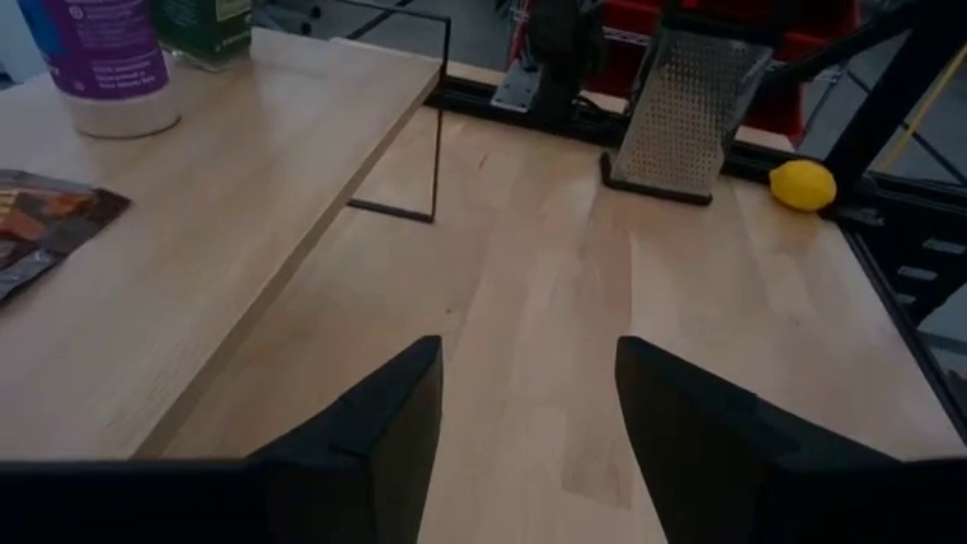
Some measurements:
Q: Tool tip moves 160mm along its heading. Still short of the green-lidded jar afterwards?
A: yes
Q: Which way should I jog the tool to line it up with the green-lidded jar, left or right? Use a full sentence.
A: In this image, the green-lidded jar sits on the gripper's left.
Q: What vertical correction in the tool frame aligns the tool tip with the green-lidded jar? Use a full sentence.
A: To line the gripper up with the green-lidded jar in its own frame, it must move 95mm up.
